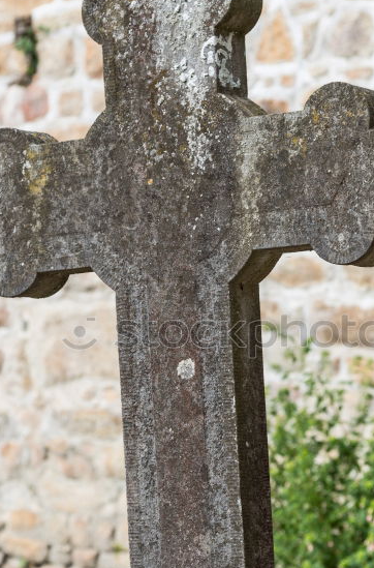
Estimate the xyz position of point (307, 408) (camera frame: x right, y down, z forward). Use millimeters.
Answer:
(475, 490, 5723)

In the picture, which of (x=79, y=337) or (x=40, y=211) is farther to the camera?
(x=79, y=337)

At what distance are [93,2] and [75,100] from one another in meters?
3.94

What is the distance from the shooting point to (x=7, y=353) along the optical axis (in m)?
6.69

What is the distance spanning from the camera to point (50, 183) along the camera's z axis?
8.90 ft

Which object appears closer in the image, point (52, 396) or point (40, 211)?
point (40, 211)

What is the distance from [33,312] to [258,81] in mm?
1497

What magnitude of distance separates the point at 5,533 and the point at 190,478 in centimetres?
435

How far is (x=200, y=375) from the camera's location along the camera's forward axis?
2.49m

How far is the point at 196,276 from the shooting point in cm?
251

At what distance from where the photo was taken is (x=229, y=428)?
2.45 m

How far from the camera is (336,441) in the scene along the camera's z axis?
17.1ft

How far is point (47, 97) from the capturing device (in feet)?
21.9

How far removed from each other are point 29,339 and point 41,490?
0.69 meters

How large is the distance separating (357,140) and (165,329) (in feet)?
1.56

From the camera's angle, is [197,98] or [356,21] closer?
[197,98]

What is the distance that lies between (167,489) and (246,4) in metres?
0.85

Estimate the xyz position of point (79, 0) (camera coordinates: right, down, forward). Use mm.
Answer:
(-485, -1274, 6622)

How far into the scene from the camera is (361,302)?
5.77 m

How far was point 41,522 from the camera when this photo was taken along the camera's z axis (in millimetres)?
6563

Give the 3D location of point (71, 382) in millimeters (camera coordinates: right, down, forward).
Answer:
(-515, 439, 6514)
